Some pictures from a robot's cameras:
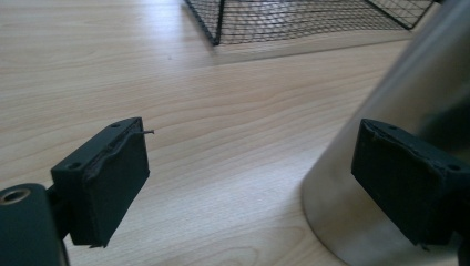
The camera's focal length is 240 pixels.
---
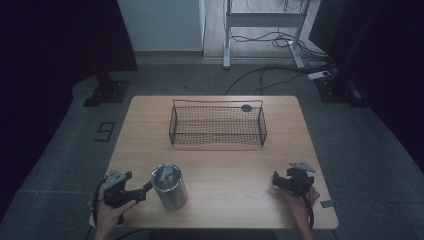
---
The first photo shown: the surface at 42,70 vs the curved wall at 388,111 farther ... surface at 42,70
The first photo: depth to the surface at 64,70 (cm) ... 23.0
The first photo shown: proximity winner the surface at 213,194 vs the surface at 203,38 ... surface at 213,194
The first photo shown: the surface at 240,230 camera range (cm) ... 16.0
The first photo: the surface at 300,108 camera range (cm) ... 24.3
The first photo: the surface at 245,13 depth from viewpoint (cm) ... 35.0
